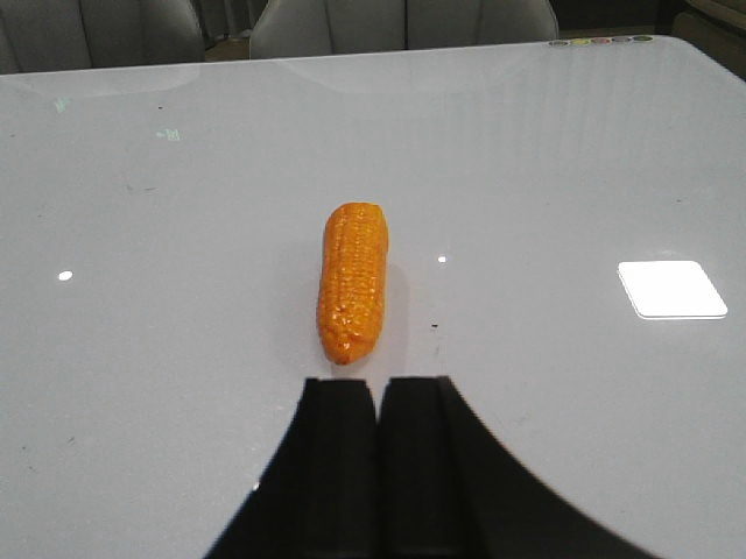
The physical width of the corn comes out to 3.7 cm.
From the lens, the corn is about 36.2 cm away.
